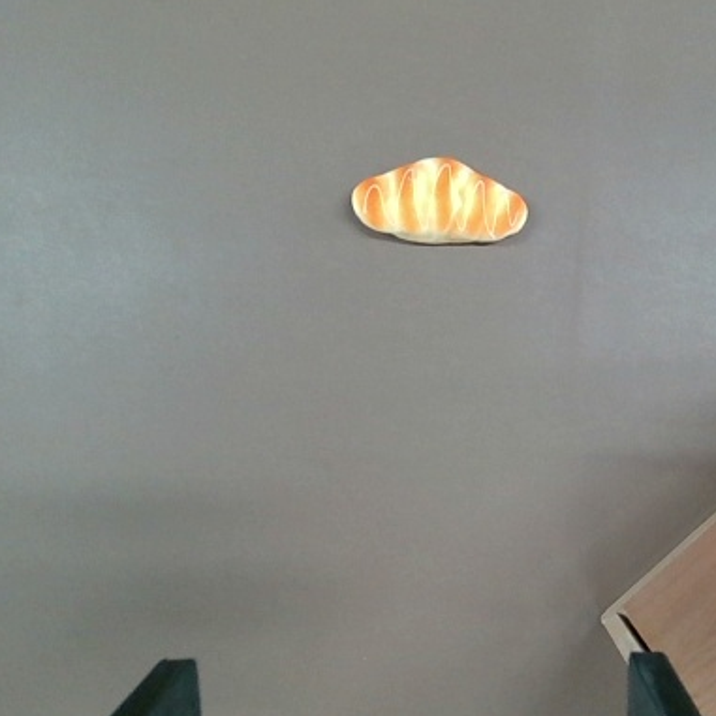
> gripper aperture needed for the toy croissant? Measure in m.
To grasp the toy croissant, the gripper must open about 0.06 m.
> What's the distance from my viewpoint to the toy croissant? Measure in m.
The estimated depth of the toy croissant from the camera is 0.55 m.
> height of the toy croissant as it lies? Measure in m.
The toy croissant rises 0.03 m from the table.
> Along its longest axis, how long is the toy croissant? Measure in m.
Measured end to end, the toy croissant is approximately 0.13 m.
